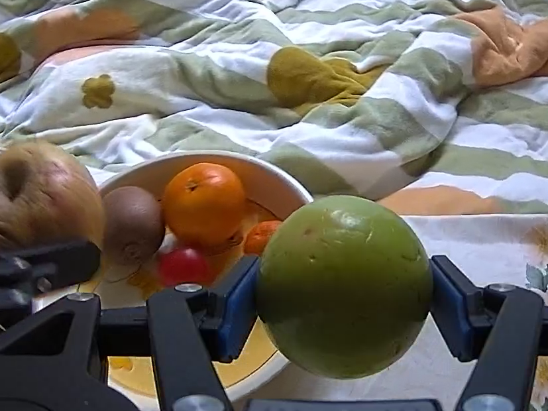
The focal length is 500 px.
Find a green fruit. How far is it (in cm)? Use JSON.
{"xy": [343, 283], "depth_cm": 10.8}
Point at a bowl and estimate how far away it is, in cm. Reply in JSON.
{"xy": [274, 193], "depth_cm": 33.4}
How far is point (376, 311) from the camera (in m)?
0.109
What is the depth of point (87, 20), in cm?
84.9
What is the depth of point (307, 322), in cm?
11.0
